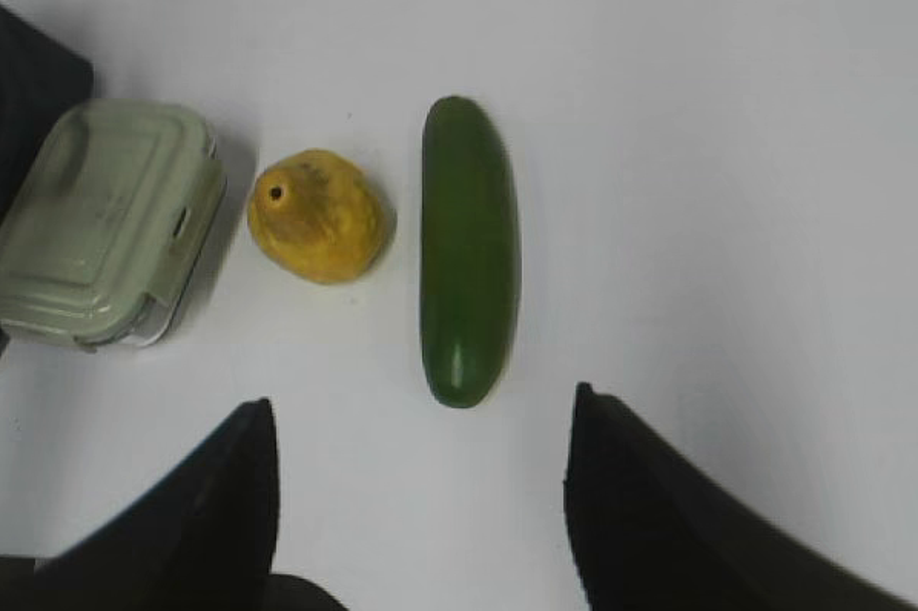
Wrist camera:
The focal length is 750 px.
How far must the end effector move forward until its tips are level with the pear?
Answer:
253 mm
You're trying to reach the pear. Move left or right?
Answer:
left
